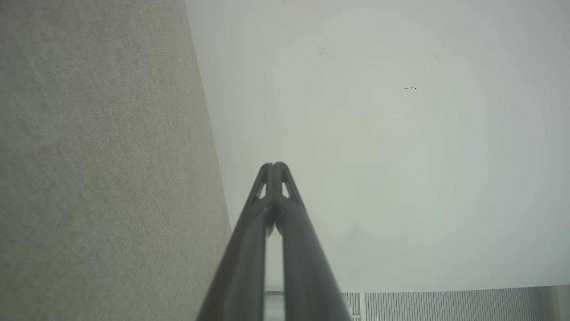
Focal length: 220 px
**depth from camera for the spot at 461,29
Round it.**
49 cm

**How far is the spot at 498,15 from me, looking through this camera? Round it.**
47 cm

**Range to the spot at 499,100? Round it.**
57 cm

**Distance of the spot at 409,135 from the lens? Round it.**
64 cm

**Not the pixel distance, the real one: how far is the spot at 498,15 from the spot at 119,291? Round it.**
83 cm

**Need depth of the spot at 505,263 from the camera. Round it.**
87 cm

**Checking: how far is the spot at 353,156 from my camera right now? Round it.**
67 cm

